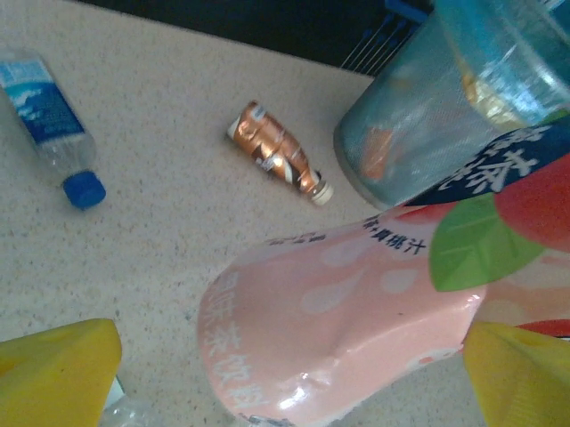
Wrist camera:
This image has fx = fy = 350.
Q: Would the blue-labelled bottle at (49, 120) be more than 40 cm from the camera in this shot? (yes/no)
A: No
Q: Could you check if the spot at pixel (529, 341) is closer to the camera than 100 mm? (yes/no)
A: Yes
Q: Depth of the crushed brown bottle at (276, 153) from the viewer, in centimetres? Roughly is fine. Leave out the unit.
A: 44
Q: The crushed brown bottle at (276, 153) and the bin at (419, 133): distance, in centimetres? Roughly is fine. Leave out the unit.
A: 18
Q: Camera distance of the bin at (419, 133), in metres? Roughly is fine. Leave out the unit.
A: 0.43
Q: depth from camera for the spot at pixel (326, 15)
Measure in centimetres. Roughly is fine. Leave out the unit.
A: 58
